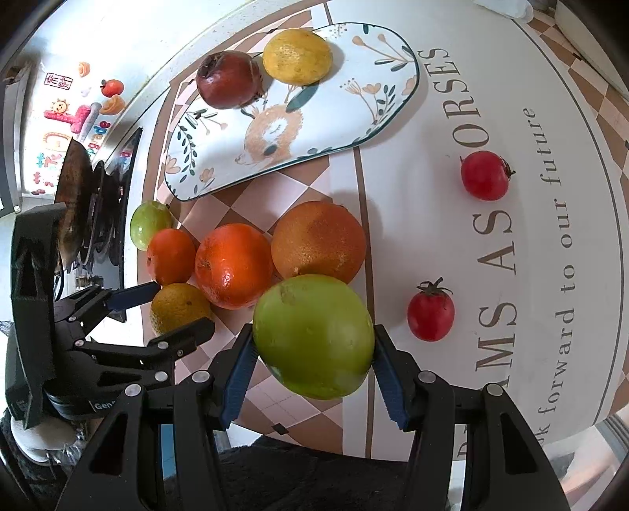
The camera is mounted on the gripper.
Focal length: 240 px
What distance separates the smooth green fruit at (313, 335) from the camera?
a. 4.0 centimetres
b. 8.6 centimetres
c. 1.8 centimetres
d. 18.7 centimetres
b. 8.6 centimetres
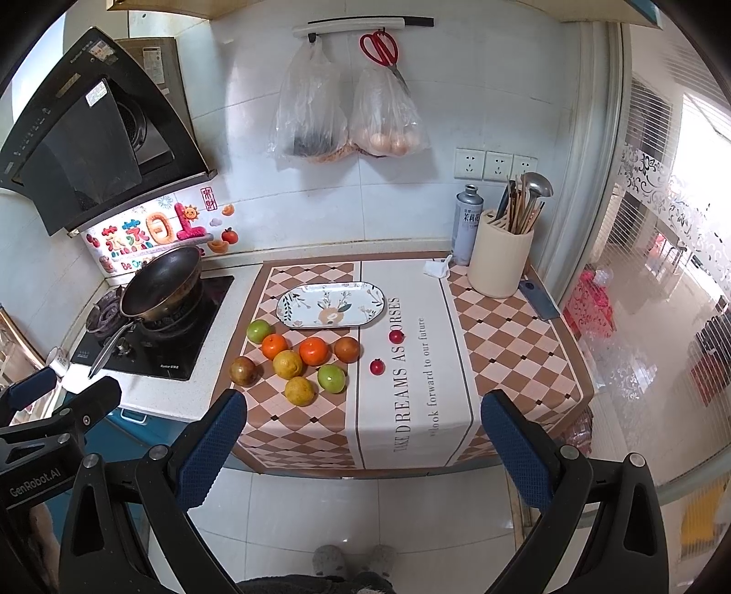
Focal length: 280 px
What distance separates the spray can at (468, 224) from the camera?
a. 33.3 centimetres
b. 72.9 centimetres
b. 72.9 centimetres
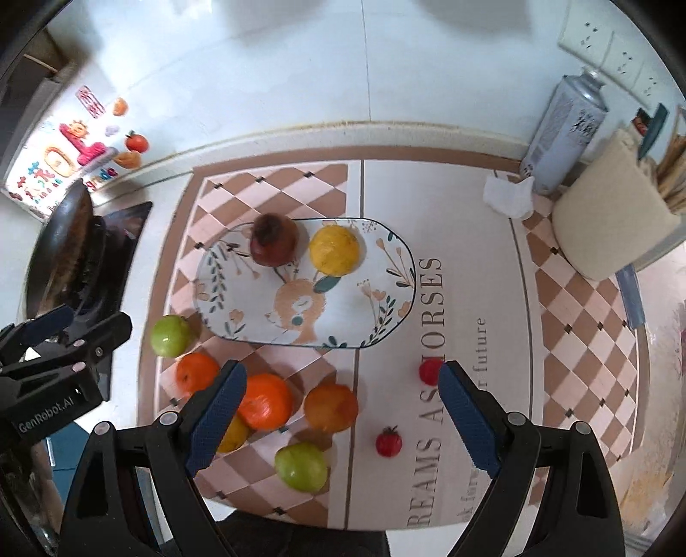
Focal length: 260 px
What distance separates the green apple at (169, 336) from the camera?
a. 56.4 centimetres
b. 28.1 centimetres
b. 28.1 centimetres
